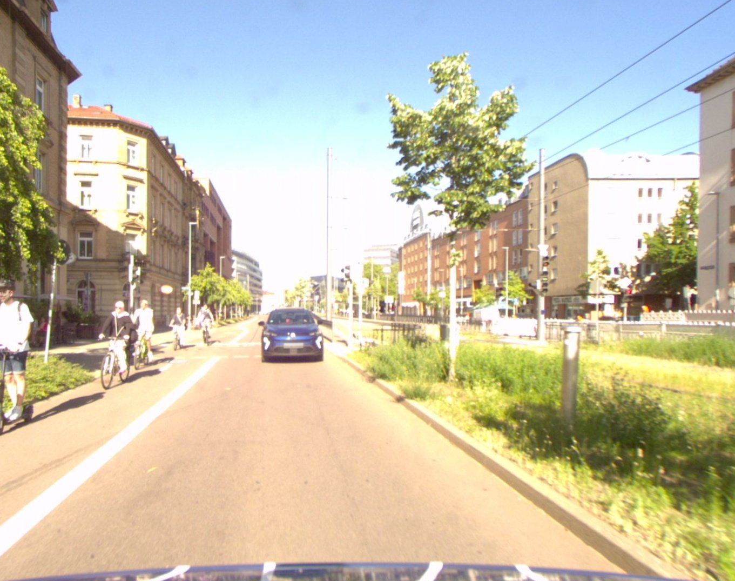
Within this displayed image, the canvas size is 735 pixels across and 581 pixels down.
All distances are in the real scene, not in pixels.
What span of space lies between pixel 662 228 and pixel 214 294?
4908 cm

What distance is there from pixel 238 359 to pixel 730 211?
2983 centimetres

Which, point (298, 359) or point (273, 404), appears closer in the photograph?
point (273, 404)

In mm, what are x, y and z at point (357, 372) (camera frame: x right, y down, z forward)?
(-393, 1981, 11850)

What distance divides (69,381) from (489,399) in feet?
26.8

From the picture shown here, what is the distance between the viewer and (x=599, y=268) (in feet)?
193

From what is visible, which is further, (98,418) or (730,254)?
(730,254)

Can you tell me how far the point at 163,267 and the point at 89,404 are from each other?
3597 cm

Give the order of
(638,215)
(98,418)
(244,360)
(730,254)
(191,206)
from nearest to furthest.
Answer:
(98,418)
(244,360)
(730,254)
(191,206)
(638,215)

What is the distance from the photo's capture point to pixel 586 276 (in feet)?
195

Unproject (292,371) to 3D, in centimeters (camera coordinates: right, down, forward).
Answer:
(-210, 211, 1260)

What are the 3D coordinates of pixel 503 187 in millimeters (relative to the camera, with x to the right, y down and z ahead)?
(2057, -1660, 8783)

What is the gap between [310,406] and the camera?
26.7 ft

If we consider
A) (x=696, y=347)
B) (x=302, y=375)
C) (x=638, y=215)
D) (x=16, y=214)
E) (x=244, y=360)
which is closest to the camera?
(x=16, y=214)

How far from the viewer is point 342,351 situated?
58.4 ft

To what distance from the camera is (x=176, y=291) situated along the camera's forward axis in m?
47.0

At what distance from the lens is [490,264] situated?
281 ft

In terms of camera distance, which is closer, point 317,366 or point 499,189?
point 499,189

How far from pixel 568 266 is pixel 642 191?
10.5 meters

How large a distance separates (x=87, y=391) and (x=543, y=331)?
21.2 m

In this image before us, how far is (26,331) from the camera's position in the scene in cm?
579

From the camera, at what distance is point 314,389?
389 inches

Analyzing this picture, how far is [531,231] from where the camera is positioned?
7140cm
